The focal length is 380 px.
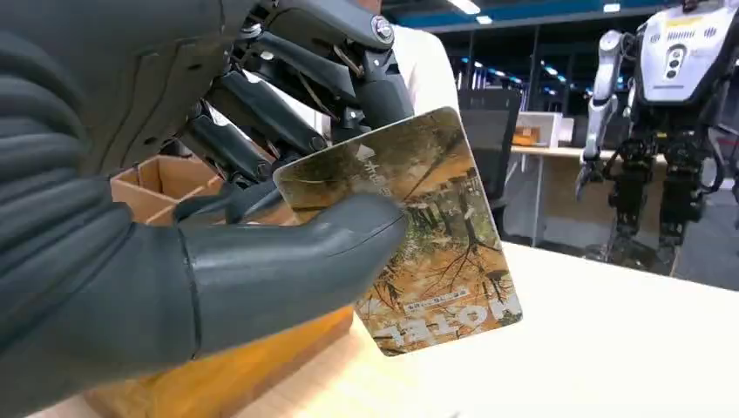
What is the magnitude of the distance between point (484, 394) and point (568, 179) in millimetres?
2523

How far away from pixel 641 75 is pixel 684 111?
9.16 inches

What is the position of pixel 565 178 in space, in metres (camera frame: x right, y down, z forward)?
(1.273, -0.206, 2.442)

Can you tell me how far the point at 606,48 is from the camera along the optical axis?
174.3 cm

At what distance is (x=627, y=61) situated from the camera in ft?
5.756

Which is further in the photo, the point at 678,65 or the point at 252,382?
the point at 678,65

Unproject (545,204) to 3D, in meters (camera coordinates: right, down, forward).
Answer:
(1.205, -0.044, 2.567)

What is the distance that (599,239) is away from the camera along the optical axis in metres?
2.408

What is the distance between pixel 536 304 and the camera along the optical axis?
0.360 meters

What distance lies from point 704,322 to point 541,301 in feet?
0.464

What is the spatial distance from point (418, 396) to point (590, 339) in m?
0.167

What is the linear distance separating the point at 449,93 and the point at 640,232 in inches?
63.83

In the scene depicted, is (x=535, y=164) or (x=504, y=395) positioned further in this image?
(x=535, y=164)

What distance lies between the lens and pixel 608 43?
1738mm

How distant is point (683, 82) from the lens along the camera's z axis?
4.977 feet

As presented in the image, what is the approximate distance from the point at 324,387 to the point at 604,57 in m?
2.074

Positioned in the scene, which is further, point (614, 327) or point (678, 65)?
point (678, 65)

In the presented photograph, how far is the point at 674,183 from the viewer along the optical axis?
162.8 centimetres

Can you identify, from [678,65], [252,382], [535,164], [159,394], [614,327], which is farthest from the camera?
[535,164]

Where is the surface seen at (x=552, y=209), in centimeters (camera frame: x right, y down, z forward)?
(124.0, -0.8, 255.3)

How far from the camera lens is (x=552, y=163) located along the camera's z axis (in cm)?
246.6

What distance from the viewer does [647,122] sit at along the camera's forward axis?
1.697 metres

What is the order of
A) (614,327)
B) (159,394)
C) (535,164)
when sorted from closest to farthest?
(159,394) < (614,327) < (535,164)
